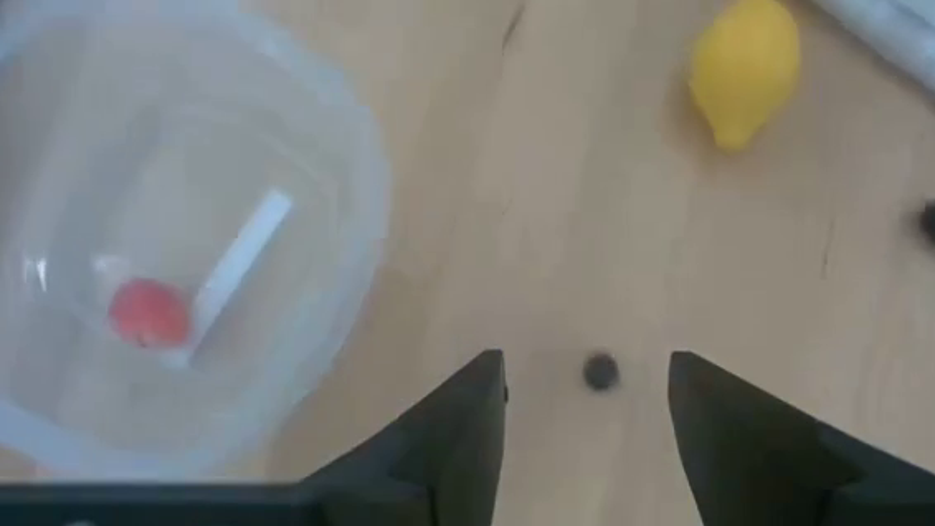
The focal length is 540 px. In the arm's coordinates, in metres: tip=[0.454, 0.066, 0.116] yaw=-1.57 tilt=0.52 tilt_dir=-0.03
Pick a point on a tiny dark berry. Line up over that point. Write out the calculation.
Tiny dark berry: at (602, 372)
Going straight down, the gripper lands at: (547, 387)
Offset right in the picture ≈ 0.024 m
Offset up in the picture ≈ 0.006 m
Picture right, in the arm's axes = (cos(yaw), sin(yaw)) = (cos(-1.57), sin(-1.57)) = (0.001, -1.000)
Picture up, in the arm's axes = (-sin(yaw), cos(yaw)) = (1.000, 0.001)
Move = offset right · picture right + offset up · picture up = 0.024 · (0.001, -1.000) + 0.006 · (1.000, 0.001) = (0.006, -0.024) m
Target = tip + move = (0.454, 0.066) + (0.006, -0.024) = (0.460, 0.042) m
Length of the move = √(0.006² + (-0.024)²) = 0.025 m
Lined up already (within 0.02 m)? 0.025 ≥ 0.02, so no
